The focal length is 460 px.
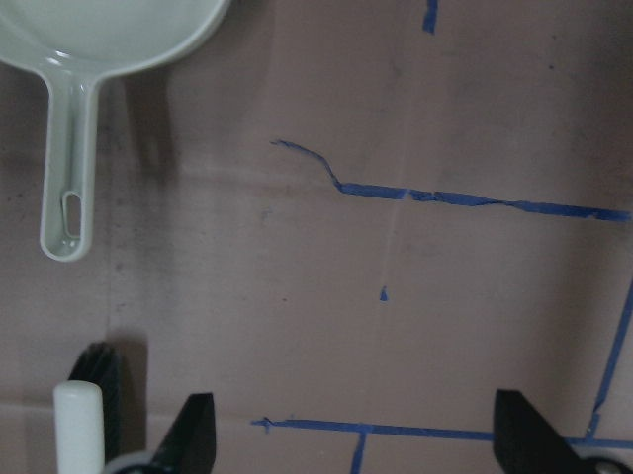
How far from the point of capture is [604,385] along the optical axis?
1.510 feet

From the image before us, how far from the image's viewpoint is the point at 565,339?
1.463 feet

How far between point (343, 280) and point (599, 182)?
0.244 meters

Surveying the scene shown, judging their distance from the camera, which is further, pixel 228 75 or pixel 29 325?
pixel 29 325

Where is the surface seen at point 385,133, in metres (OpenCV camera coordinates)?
(0.057, -0.088, 0.393)

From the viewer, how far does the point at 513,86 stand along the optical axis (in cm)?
38.3

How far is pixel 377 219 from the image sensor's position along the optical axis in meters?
0.411

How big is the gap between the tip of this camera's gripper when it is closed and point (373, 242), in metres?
0.264

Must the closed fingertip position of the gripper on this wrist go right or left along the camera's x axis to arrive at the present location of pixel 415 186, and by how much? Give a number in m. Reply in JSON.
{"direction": "right", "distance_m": 0.074}

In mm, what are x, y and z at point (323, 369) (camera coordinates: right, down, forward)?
(5, 128, 444)

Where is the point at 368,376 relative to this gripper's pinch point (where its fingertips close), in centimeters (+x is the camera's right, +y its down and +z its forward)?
(3.7, 7.8, 28.7)

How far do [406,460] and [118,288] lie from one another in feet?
1.090

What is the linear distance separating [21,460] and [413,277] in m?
0.430

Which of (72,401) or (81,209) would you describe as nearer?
(81,209)

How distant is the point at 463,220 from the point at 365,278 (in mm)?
102

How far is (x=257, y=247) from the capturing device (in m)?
0.413

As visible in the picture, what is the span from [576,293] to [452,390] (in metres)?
0.150

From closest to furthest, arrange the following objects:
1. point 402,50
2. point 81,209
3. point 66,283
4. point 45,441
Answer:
1. point 81,209
2. point 402,50
3. point 66,283
4. point 45,441

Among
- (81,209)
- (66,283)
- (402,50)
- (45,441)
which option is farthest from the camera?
(45,441)

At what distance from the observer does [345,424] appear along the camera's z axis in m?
0.459

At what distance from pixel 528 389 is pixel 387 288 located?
0.597 ft

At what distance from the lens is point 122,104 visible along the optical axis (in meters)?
0.379

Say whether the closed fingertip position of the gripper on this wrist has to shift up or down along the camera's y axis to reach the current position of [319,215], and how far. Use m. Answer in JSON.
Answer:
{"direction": "up", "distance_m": 0.077}

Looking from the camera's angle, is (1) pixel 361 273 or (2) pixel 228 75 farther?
(1) pixel 361 273

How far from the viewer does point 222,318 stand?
42.8 cm

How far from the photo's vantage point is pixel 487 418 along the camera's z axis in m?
0.464

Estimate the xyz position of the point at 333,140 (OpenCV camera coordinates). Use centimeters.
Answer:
(1.3, -8.2, 39.3)
